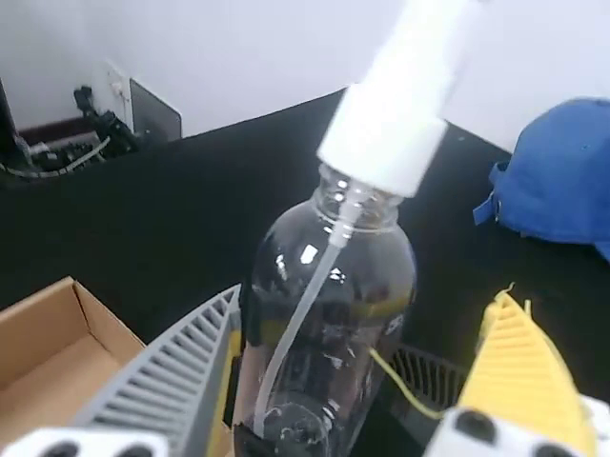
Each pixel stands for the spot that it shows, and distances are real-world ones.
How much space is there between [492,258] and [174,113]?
0.967m

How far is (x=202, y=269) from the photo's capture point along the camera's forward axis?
37.1 cm

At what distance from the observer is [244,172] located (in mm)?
480

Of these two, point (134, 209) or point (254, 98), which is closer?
point (134, 209)

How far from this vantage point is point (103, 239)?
381mm

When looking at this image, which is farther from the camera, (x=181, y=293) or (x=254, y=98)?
(x=254, y=98)

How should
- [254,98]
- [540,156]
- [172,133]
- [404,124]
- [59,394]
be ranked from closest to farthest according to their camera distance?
[404,124] < [59,394] < [540,156] < [254,98] < [172,133]

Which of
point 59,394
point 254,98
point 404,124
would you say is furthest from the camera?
point 254,98

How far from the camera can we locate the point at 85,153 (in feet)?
4.933

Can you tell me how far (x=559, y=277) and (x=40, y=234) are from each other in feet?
1.517

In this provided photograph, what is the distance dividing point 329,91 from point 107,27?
841 millimetres

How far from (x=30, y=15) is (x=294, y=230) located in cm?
158.0

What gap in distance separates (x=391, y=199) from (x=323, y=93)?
2.231 feet

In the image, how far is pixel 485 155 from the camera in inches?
21.61

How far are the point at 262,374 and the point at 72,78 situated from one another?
1630 millimetres

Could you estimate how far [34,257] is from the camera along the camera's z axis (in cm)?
35.7

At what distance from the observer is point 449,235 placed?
430 mm

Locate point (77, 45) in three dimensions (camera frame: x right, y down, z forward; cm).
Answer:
(-70.6, -58.3, 142.2)

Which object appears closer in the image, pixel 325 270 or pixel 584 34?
pixel 325 270

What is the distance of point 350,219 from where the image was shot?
0.388 feet

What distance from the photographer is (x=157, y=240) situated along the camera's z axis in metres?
0.389

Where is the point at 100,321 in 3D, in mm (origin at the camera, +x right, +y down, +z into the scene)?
(-126, 64, 285)

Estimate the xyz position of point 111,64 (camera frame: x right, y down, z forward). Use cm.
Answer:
(-55.3, -48.2, 131.8)
